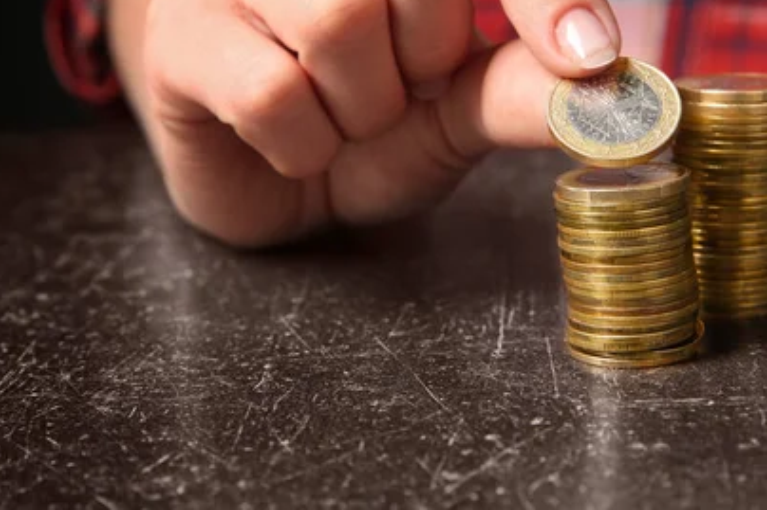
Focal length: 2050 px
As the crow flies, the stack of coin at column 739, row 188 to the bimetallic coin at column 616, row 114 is 2.9 cm.
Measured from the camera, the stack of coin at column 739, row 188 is 37.3 cm away.
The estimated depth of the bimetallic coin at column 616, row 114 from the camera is 36.3 cm.
